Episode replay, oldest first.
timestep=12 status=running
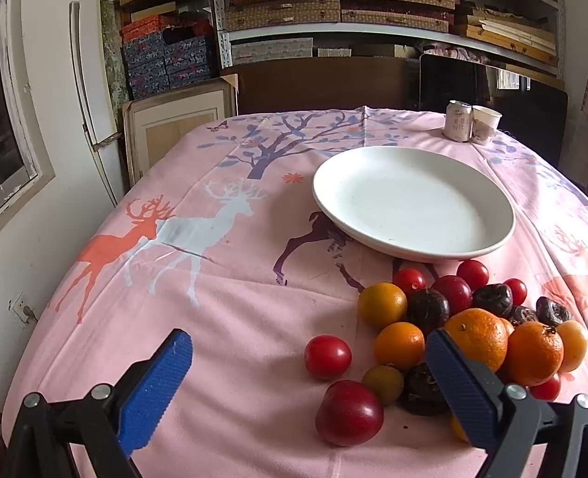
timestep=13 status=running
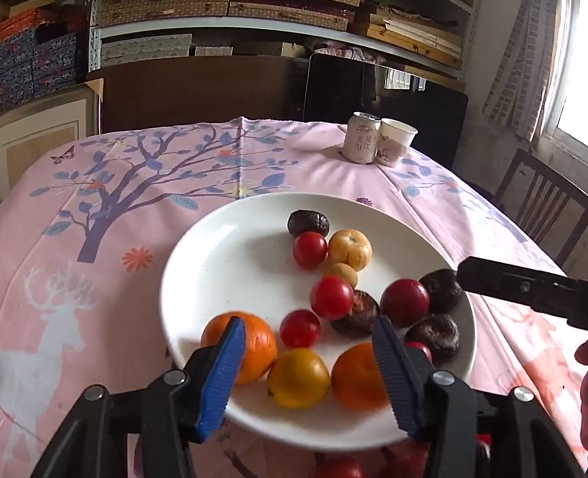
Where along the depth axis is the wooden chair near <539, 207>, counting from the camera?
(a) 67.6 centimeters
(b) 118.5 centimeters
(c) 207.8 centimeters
a
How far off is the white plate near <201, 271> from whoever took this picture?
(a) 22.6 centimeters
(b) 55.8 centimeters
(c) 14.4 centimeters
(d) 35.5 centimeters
a
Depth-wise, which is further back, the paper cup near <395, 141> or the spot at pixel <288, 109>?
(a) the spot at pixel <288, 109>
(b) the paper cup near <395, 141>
a
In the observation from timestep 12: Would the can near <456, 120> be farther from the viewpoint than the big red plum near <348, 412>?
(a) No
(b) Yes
b
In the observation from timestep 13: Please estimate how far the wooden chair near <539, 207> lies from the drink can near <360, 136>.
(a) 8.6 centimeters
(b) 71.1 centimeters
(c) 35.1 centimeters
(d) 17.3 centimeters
b
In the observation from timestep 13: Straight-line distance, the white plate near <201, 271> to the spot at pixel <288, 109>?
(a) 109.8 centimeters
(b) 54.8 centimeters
a
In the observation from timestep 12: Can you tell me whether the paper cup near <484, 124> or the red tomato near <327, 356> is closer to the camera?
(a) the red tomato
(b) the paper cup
a
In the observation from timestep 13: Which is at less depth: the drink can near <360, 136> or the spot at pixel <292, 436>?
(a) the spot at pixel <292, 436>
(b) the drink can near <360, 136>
a
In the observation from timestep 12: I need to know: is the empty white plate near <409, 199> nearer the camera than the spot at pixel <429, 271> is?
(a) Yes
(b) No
b
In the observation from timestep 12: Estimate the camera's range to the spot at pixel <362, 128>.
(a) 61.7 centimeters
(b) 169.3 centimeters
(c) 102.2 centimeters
a
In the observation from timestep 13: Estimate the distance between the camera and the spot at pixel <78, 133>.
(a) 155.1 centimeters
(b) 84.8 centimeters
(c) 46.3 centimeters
b
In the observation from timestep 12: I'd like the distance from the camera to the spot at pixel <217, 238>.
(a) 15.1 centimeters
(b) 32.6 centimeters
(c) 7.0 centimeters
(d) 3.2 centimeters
b
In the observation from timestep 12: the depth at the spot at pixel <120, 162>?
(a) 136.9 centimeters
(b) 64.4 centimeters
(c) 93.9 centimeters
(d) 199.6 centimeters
a
